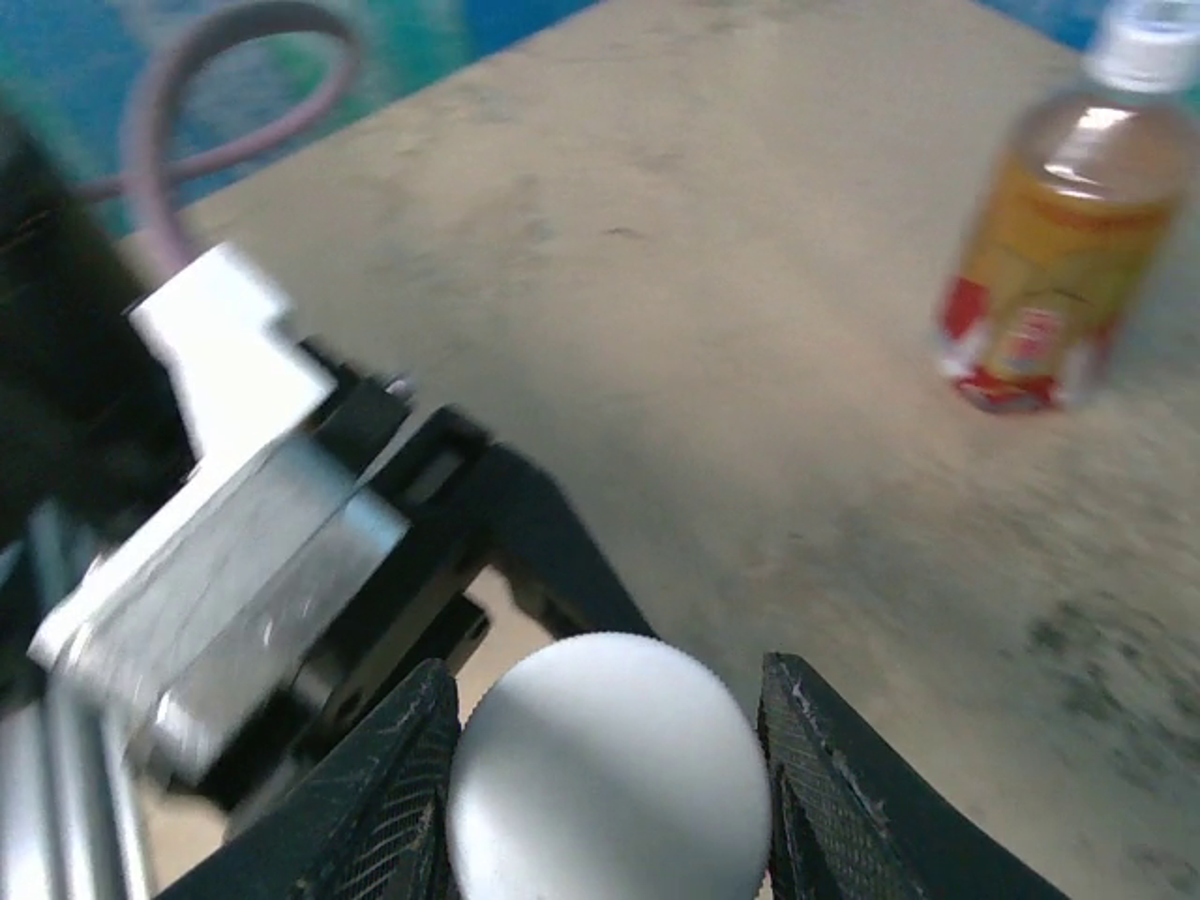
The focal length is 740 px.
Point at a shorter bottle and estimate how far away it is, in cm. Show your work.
Pixel: (1097, 164)
Endpoints: (1001, 161), (1161, 239)
Span in pixels = √((1161 − 1001)² + (239 − 161)²) = 178 px
Real span ≈ 6.4 cm
Depth = focal length × real span ÷ span in pixels = 740 × 6.4 ÷ 178 = 26.6 cm
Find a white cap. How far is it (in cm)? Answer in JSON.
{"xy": [1144, 51], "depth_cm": 22.6}
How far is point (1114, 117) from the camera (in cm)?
24.4
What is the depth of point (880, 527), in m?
0.347
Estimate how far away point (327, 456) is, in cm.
11.1
